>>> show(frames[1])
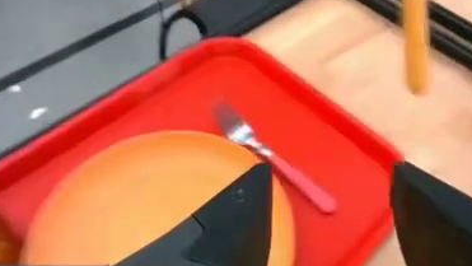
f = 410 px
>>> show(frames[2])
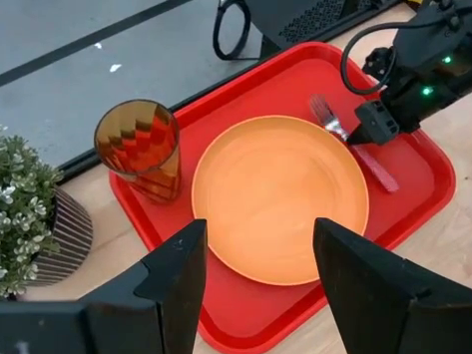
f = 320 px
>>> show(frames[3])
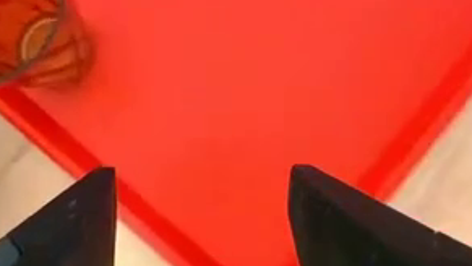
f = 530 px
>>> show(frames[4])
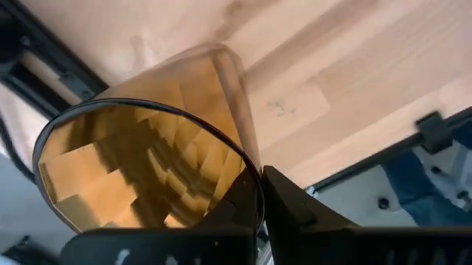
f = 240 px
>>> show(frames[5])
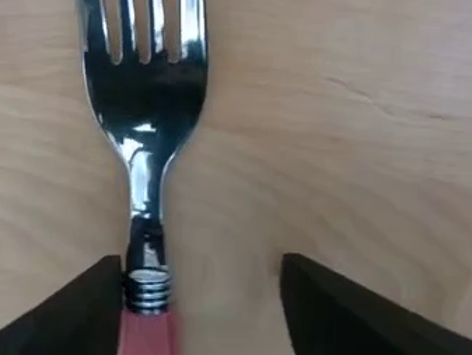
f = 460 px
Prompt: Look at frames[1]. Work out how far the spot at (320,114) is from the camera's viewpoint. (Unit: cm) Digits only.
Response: 52.5

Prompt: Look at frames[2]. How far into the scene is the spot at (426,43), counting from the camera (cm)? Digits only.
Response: 33.2

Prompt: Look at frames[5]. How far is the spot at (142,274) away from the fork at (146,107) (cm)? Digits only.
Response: 3.9

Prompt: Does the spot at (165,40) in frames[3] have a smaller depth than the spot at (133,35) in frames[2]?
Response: Yep

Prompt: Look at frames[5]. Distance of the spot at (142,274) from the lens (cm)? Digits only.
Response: 10.5

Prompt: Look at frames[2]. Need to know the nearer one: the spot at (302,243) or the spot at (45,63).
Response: spot at (302,243)

